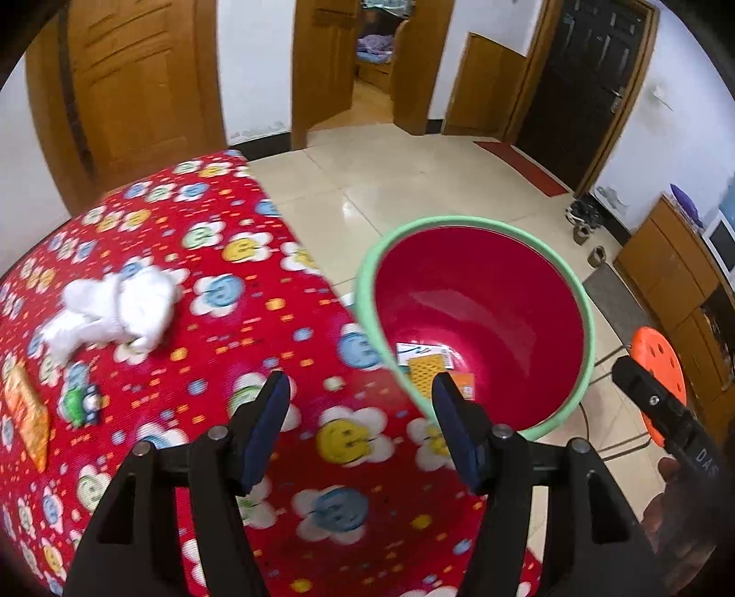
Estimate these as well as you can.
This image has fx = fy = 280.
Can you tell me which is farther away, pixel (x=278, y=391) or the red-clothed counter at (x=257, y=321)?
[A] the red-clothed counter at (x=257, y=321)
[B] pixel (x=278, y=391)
A
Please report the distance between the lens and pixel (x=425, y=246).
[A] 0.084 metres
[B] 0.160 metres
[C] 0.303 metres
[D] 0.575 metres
C
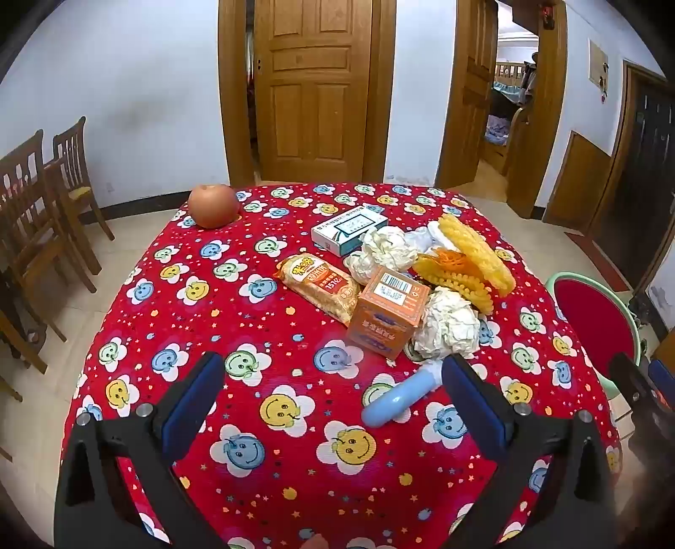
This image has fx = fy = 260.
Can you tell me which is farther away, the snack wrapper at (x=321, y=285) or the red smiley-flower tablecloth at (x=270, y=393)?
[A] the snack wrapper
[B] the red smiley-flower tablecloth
A
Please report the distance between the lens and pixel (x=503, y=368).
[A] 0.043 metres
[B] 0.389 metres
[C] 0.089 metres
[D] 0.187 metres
D
